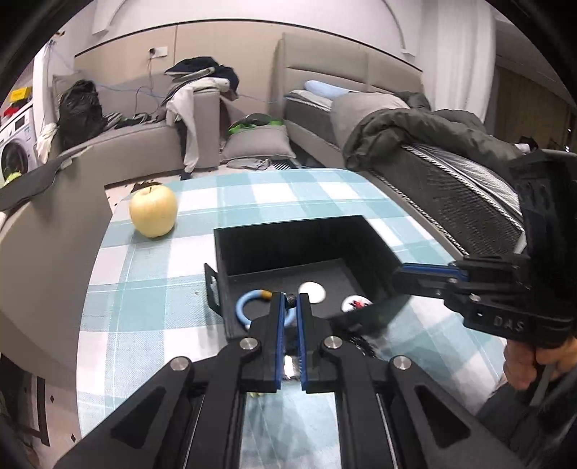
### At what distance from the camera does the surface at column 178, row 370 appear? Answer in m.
approx. 0.060 m

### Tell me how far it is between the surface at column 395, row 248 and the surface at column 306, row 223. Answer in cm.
approx. 18.7 cm

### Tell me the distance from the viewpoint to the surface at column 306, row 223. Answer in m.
approx. 0.239 m

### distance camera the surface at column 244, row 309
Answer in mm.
approx. 224 mm

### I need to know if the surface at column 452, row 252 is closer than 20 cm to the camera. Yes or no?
no

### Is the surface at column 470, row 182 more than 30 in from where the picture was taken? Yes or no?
no

